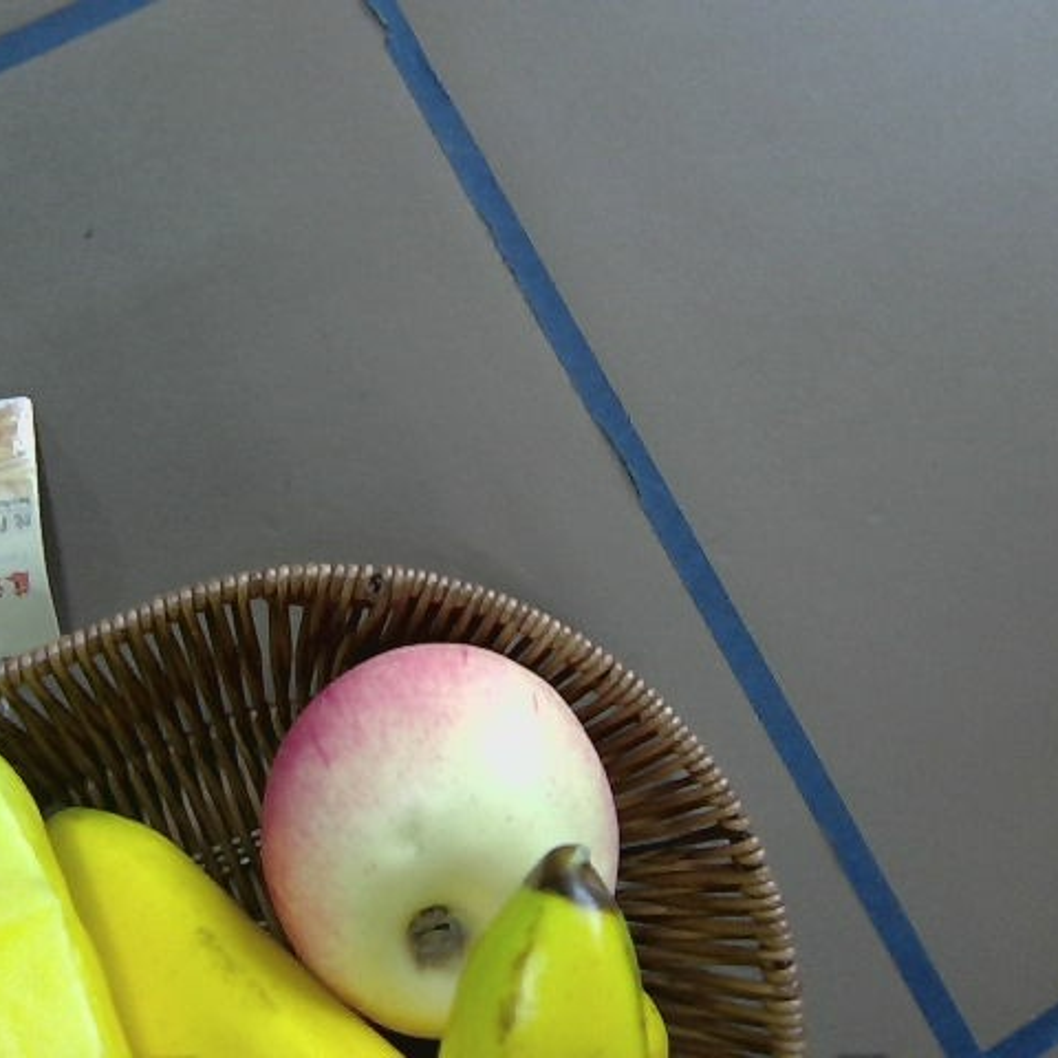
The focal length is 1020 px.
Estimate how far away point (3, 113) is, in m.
0.294
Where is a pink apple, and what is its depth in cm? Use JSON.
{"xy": [437, 770], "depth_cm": 20.5}
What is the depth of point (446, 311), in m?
0.299
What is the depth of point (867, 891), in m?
0.293
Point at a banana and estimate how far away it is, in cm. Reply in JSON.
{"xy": [549, 981], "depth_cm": 15.5}
